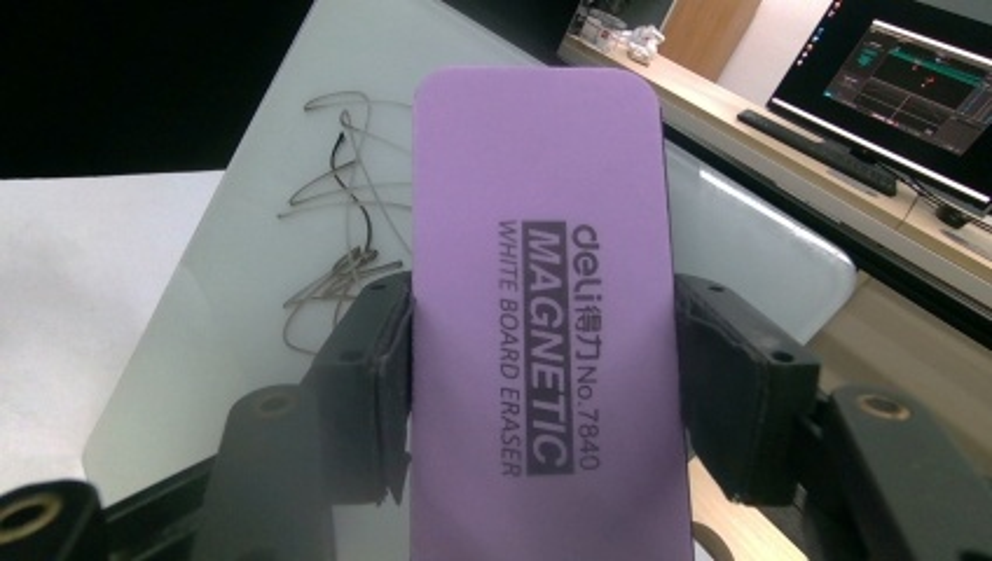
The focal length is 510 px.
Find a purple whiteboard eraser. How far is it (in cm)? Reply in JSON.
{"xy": [548, 449], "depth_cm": 8.9}
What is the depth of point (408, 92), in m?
0.173
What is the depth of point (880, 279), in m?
1.070
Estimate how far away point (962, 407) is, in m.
1.109
